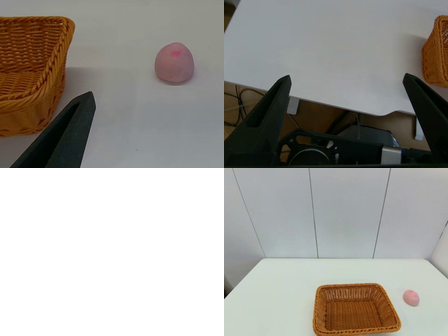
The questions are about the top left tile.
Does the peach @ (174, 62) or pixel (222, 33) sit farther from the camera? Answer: Pixel (222, 33), I'd say.
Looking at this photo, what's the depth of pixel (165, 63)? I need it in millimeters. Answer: The camera is 375 millimeters from pixel (165, 63).
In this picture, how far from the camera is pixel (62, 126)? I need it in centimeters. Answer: It's roughly 10.4 centimeters from the lens.
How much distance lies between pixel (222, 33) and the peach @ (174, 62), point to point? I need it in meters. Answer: Roughly 0.186 meters.
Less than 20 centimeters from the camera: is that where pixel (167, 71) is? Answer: No.
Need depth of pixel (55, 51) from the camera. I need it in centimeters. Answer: Depth: 34.9 centimeters.
